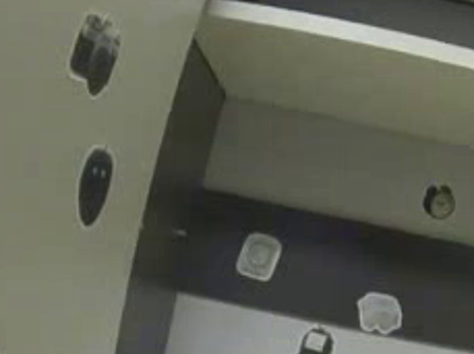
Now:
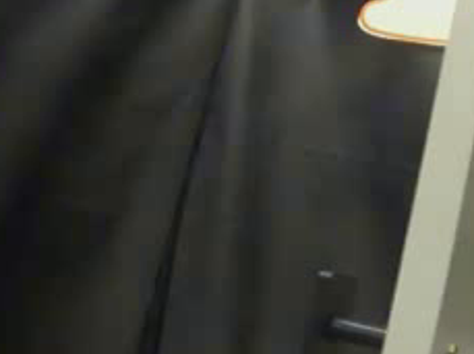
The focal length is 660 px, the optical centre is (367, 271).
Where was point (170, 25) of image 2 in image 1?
out of view
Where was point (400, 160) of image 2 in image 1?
hidden
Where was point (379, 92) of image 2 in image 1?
hidden
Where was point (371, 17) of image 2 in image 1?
out of view
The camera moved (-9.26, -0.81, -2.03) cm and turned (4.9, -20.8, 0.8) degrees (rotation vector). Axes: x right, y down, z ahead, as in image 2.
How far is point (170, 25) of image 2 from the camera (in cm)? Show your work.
In image 1: out of view, so can't triangulate
Depth by eye ≈ 68.6 cm
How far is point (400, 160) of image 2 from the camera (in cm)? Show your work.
In image 1: hidden, so can't triangulate
Depth by eye ≈ 75.0 cm
